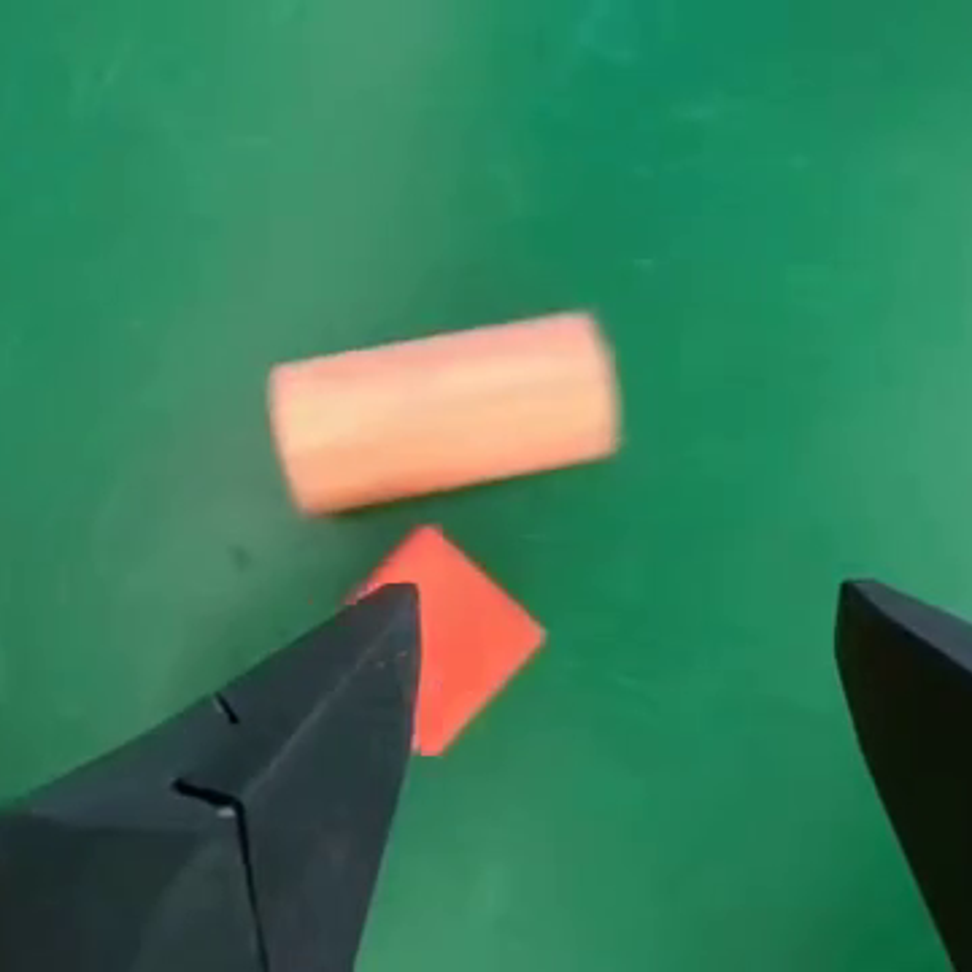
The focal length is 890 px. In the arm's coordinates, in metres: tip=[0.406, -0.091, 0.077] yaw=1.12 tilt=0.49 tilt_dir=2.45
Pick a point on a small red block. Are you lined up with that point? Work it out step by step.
Small red block: at (449, 643)
Going straight down, the gripper lands at: (566, 610)
Gap right in the image ~ -0.025 m
Gap up in the image ~ -0.005 m
Image right, in the arm's axes = (cos(yaw), sin(yaw)) = (cos(1.12), sin(1.12)) = (0.436, 0.900)
Image up, in the arm's axes = (-sin(yaw), cos(yaw)) = (-0.900, 0.436)
Move = gap right * image right + gap up * image up = -0.025 * (0.436, 0.900) + (-0.005) * (-0.900, 0.436) = (-0.006, -0.025) m
Target = tip + move = (0.406, -0.091) + (-0.006, -0.025) = (0.400, -0.116) m
Distance to move = sqrt((-0.006)**2 + (-0.025)**2) = 0.026 m
Lined up (within 0.02 m)? 0.026 >= 0.02, so no
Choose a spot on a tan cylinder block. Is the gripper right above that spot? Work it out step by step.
Tan cylinder block: at (441, 409)
Going straight down, the gripper lands at: (566, 610)
Gap right in the image ~ -0.027 m
Gap up in the image ~ 0.038 m
Image right, in the arm's axes = (cos(yaw), sin(yaw)) = (cos(1.12), sin(1.12)) = (0.436, 0.900)
Image up, in the arm's axes = (-sin(yaw), cos(yaw)) = (-0.900, 0.436)
Move = gap right * image right + gap up * image up = -0.027 * (0.436, 0.900) + 0.038 * (-0.900, 0.436) = (-0.046, -0.008) m
Target = tip + move = (0.406, -0.091) + (-0.046, -0.008) = (0.360, -0.099) m
Distance to move = sqrt((-0.046)**2 + (-0.008)**2) = 0.047 m
Lined up (within 0.02 m)? 0.047 >= 0.02, so no
